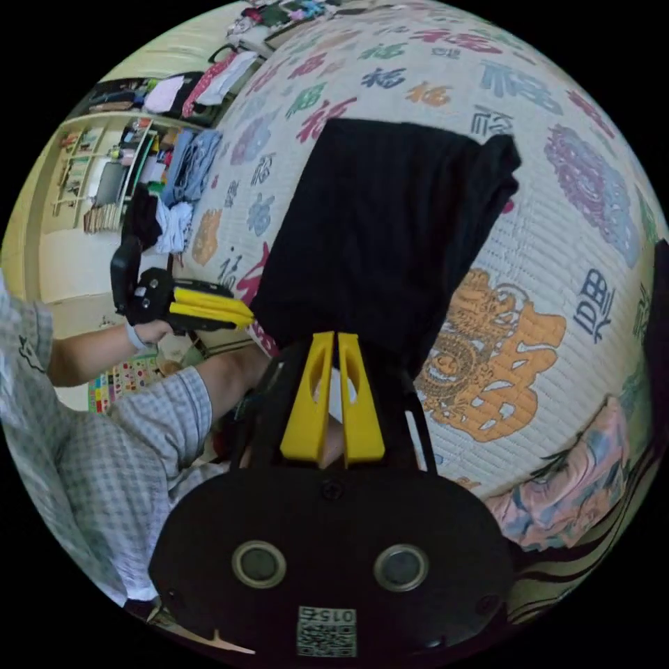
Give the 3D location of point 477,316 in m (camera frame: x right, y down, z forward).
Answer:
(0.145, -0.023, 0.167)

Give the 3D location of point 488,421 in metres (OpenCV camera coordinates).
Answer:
(0.177, 0.094, 0.170)

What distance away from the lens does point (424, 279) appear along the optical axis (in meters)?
0.18

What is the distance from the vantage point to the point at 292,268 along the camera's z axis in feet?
0.90

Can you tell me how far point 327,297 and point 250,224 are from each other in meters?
0.26

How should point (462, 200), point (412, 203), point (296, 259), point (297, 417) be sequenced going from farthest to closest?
point (296, 259) → point (412, 203) → point (462, 200) → point (297, 417)

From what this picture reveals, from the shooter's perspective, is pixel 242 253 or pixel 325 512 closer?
pixel 325 512

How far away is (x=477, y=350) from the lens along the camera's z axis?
0.560 feet

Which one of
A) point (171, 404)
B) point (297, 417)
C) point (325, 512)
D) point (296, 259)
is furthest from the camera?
point (171, 404)

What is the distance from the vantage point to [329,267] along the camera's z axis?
0.802ft

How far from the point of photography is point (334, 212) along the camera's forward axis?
22.6cm

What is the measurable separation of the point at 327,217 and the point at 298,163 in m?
0.14

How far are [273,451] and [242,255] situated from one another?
40.9 centimetres

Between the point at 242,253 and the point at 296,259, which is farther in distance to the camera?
the point at 242,253

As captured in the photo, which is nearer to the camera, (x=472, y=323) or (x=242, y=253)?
(x=472, y=323)

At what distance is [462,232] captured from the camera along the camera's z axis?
0.488ft

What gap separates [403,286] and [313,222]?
0.502ft

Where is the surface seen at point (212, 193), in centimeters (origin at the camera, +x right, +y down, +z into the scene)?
(-36.9, -44.4, 43.2)

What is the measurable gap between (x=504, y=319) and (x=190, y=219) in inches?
35.73

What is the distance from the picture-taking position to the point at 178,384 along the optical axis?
35.8 cm

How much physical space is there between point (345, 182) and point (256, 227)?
0.671 feet

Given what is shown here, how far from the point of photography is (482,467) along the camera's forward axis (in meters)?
0.18

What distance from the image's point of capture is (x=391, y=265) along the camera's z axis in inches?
7.88
